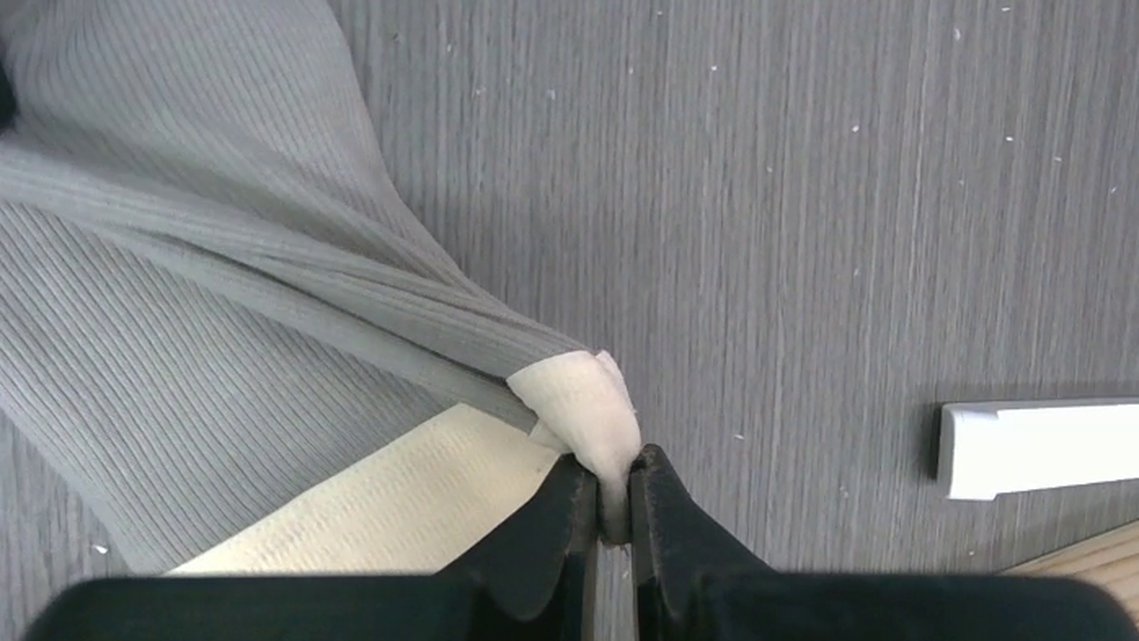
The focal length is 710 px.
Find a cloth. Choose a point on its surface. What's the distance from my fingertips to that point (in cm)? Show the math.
Where the fingertips would meet: at (611, 460), depth ≈ 14.9 cm
Cloth: at (219, 320), depth ≈ 14.5 cm
Ahead = object depth − fingertip depth = 14.5 − 14.9 = -0.4 cm
Right of the fingertips ≈ -8.1 cm
Down from the fingertips ≈ -2.9 cm
Straight-line distance = √(ahead² + right² + down²) = √((-0.4)² + (-8.1)² + (-2.9)²) = 8.6 cm
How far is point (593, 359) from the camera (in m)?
0.127
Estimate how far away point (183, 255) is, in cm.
13.7
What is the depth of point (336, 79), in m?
0.153
